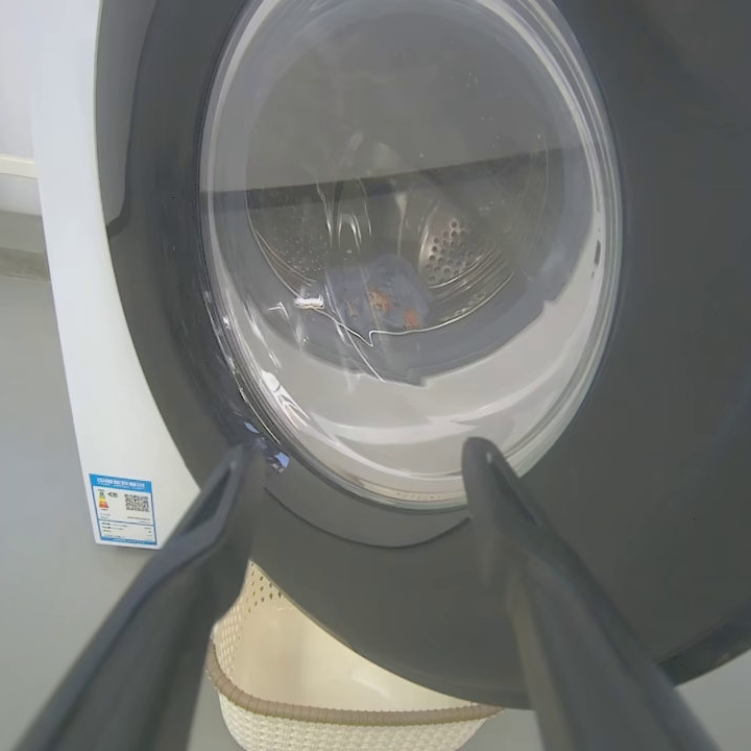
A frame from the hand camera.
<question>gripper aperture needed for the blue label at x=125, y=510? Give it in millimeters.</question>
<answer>68 millimeters</answer>
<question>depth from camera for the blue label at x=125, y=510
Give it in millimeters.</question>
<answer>555 millimeters</answer>
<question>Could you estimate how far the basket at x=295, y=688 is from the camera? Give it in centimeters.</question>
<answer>50.7 centimeters</answer>
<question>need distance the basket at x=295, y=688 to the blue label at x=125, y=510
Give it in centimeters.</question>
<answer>25.9 centimeters</answer>
